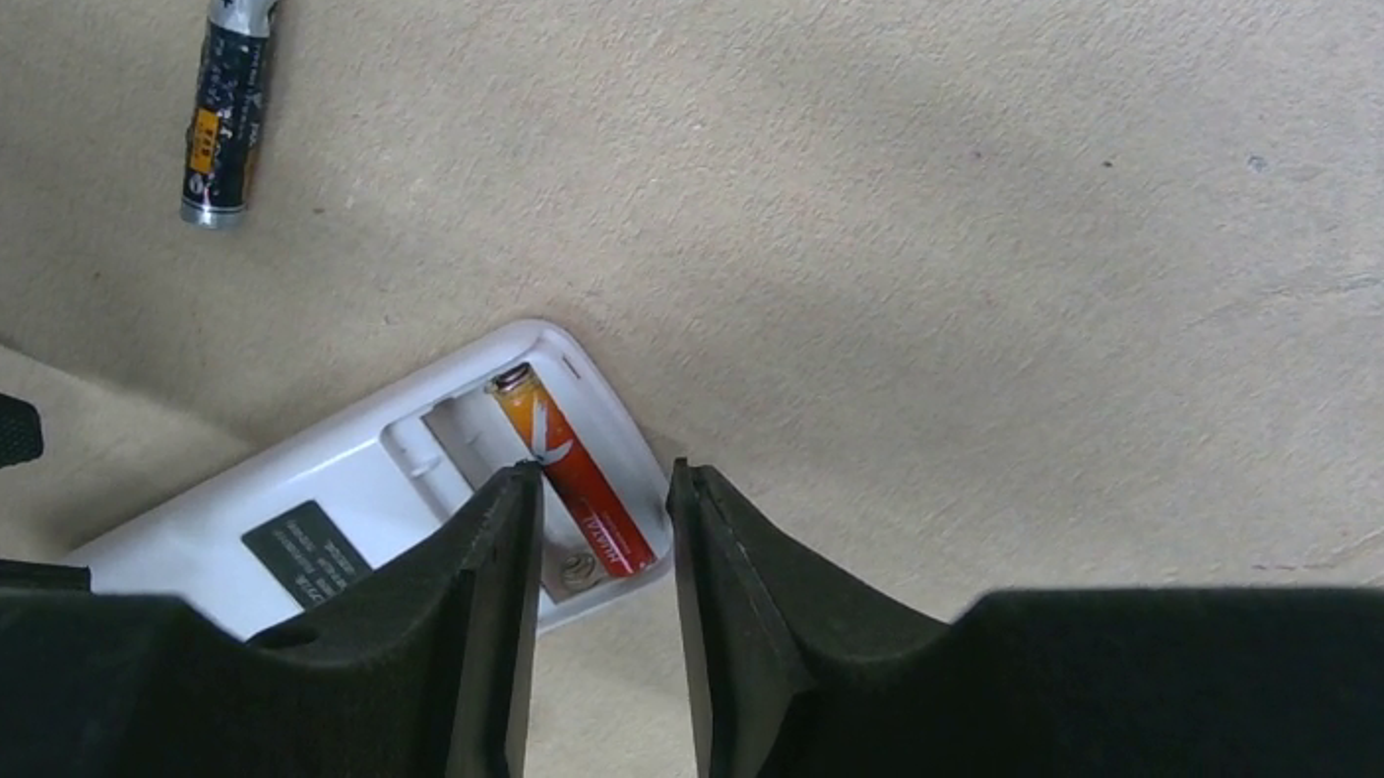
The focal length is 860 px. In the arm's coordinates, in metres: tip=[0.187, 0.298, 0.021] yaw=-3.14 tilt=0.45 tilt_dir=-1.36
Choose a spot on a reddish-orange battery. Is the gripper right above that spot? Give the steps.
Reddish-orange battery: at (595, 507)
Spot straight below the gripper: (609, 468)
Offset right in the picture ≈ -0.002 m
Offset up in the picture ≈ -0.007 m
Picture right, in the arm's axes = (cos(yaw), sin(yaw)) = (cos(-3.14), sin(-3.14)) = (-1.000, -0.002)
Picture up, in the arm's axes = (-sin(yaw), cos(yaw)) = (0.002, -1.000)
Move = offset right · picture right + offset up · picture up = -0.002 · (-1.000, -0.002) + (-0.007) · (0.002, -1.000) = (0.002, 0.007) m
Target = tip + move = (0.187, 0.298) + (0.002, 0.007) = (0.189, 0.305) m
Length of the move = √(0.002² + 0.007²) = 0.007 m
Lined up (within 0.02 m)? 0.007 < 0.02, so yes
